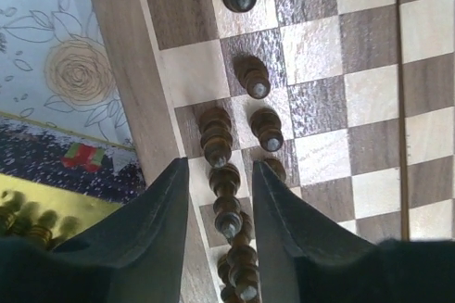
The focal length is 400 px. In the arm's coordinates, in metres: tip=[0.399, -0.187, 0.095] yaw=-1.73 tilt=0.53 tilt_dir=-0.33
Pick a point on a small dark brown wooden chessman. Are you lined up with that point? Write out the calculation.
Small dark brown wooden chessman: at (265, 121)
Going straight down, the gripper lands at: (215, 130)
Error right in the picture: about 0.025 m
Error up in the picture: about -0.001 m
Picture right, in the arm's axes = (cos(yaw), sin(yaw)) = (cos(-1.73), sin(-1.73)) = (-0.159, -0.987)
Picture up, in the arm's axes = (-sin(yaw), cos(yaw)) = (0.987, -0.159)
Move = error right * picture right + error up * picture up = 0.025 * (-0.159, -0.987) + (-0.001) * (0.987, -0.159) = (-0.005, -0.025) m
Target = tip + move = (0.399, -0.187) + (-0.005, -0.025) = (0.394, -0.212) m
Distance to move = sqrt((-0.005)^2 + (-0.025)^2) = 0.025 m
Lined up (within 0.02 m)? 0.025 >= 0.02, so no
